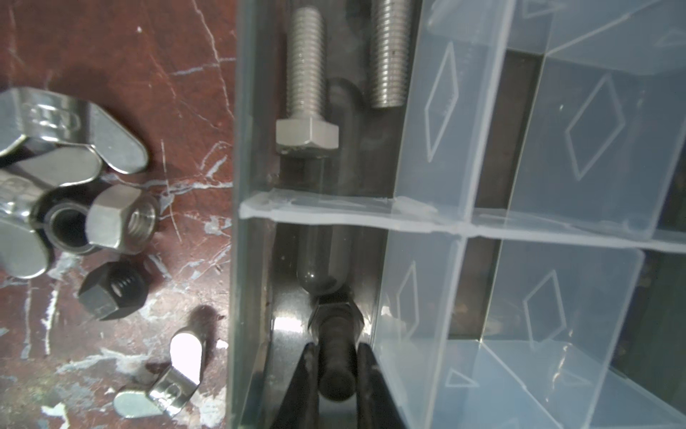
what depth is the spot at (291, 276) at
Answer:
around 12.5 cm
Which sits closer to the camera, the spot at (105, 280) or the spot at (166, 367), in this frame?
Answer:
the spot at (105, 280)
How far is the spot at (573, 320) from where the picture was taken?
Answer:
around 9.6 cm
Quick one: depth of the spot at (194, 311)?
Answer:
around 12.3 cm
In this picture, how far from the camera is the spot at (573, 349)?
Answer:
around 9.5 cm
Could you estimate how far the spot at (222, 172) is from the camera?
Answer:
around 11.3 cm
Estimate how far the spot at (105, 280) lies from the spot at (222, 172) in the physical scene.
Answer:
around 6.1 cm
